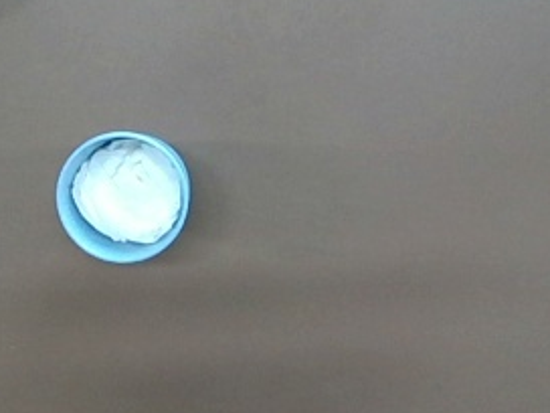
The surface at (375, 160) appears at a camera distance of 57.2 cm.
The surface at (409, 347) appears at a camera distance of 59.3 cm.
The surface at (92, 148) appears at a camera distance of 49.4 cm.
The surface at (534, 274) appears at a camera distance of 58.9 cm.
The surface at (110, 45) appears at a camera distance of 55.4 cm.
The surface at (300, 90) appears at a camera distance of 56.3 cm.
